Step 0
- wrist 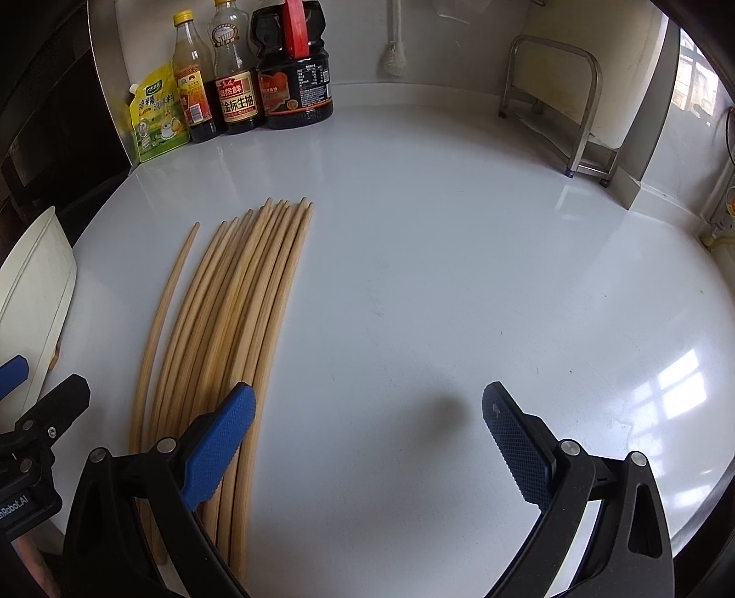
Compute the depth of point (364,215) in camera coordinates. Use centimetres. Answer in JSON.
{"result_cm": 19.5}

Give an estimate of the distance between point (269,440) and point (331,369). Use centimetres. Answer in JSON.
{"result_cm": 4.5}

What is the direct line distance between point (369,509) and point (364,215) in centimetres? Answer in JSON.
{"result_cm": 18.0}

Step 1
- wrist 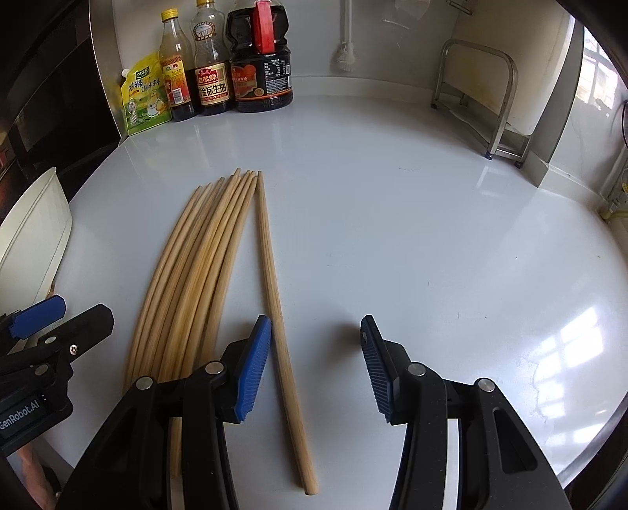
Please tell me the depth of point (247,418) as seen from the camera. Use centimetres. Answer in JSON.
{"result_cm": 10.1}

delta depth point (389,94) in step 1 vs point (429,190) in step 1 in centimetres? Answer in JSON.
{"result_cm": 17.1}

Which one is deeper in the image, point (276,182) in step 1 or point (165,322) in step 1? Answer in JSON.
{"result": "point (276,182) in step 1"}

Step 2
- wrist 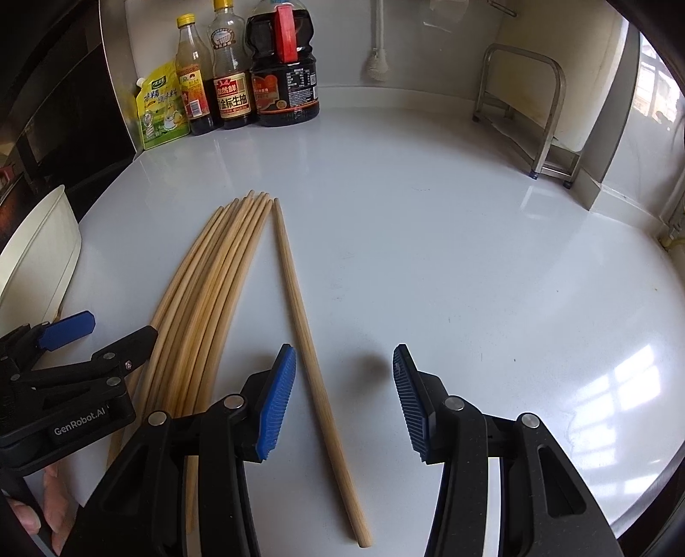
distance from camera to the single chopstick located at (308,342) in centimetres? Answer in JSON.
{"result_cm": 13.7}

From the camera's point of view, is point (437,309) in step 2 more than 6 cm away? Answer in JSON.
{"result": true}

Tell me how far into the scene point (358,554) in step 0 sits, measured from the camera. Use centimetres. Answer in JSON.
{"result_cm": 8.5}

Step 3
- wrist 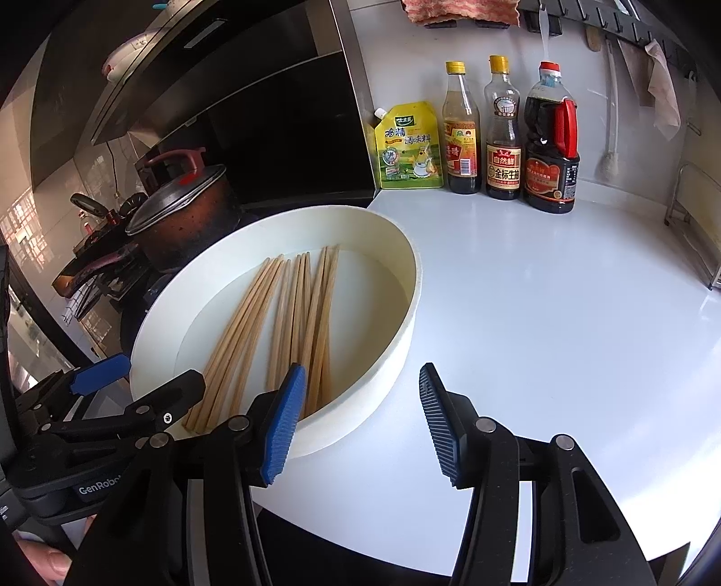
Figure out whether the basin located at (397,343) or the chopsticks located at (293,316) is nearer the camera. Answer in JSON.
{"result": "basin"}

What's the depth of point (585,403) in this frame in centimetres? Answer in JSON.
{"result_cm": 16.7}

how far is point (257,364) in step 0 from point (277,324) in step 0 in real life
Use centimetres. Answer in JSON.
{"result_cm": 2.4}

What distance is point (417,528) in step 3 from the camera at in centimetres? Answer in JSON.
{"result_cm": 14.0}

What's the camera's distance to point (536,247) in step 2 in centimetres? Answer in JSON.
{"result_cm": 17.9}

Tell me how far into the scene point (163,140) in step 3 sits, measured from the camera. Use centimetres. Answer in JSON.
{"result_cm": 55.7}

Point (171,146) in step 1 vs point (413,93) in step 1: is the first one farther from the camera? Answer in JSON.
{"result": false}

